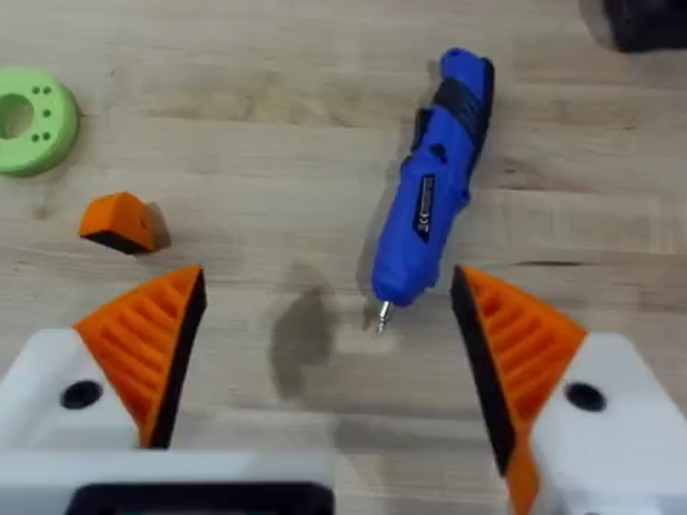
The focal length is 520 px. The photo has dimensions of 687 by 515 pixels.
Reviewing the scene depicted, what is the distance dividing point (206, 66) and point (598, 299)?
369 mm

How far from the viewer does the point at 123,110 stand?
42.6 cm

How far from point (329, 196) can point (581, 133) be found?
213 millimetres

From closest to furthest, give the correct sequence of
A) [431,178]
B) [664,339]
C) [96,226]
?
[96,226] < [431,178] < [664,339]

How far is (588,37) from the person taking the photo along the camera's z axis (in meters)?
0.444

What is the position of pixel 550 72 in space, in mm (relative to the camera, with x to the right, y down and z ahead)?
(172, -155, 439)

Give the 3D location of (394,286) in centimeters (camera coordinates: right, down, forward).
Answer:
(3.6, 2.1, 37.4)

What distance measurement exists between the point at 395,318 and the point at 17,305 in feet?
0.974

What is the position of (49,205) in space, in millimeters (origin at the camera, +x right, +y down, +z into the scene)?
(-238, -42, 414)

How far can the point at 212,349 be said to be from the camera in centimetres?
40.4

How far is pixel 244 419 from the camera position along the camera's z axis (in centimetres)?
39.8

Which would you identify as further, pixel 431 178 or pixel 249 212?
pixel 249 212

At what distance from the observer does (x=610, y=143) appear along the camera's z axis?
0.433 m

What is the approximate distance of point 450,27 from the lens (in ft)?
1.451

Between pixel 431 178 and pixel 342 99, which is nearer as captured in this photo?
pixel 431 178

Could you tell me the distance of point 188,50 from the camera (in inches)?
17.07

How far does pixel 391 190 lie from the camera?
423 mm

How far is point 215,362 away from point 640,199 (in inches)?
14.24

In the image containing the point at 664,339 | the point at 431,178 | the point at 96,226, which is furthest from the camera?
the point at 664,339

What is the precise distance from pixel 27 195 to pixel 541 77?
43.2 cm

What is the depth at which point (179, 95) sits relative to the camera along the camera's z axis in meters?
0.428

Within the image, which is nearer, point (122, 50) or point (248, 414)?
point (248, 414)

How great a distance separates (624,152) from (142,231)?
1.273ft
